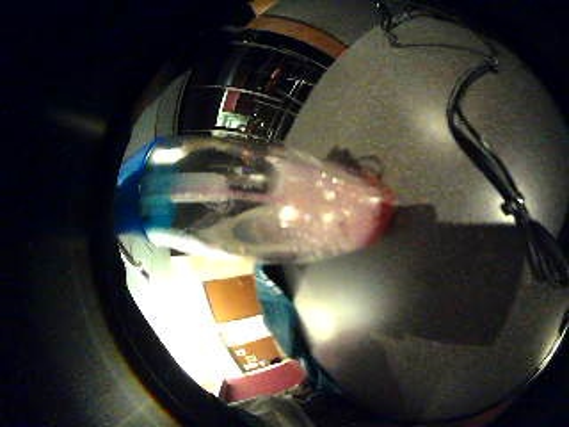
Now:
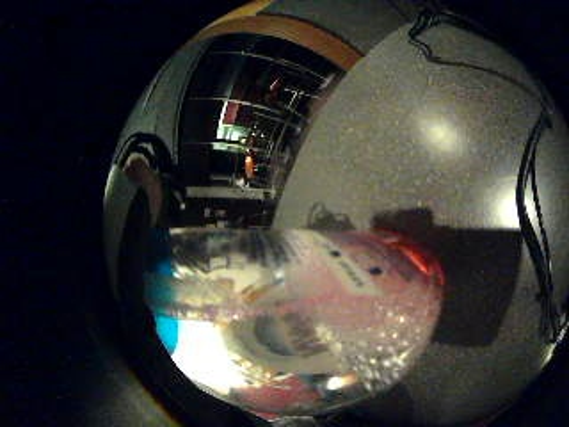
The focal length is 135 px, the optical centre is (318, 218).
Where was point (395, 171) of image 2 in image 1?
[354, 125]
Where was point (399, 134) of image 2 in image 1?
[358, 100]
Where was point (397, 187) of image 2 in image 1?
[355, 135]
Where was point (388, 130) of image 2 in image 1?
[352, 99]
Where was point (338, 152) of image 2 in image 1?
[319, 121]
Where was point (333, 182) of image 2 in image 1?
[313, 144]
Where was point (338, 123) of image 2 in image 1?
[321, 100]
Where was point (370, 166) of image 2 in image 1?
[338, 125]
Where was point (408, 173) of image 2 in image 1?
[362, 124]
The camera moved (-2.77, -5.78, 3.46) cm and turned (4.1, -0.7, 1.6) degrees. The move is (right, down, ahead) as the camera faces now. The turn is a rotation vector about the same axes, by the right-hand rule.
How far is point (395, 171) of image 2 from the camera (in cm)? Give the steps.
In image 1: (354, 125)
Lens distortion: too large to triangulate
Depth by eye ≈ 10.4 cm
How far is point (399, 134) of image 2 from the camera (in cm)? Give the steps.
In image 1: (358, 100)
Lens distortion: too large to triangulate
Depth by eye ≈ 9.8 cm
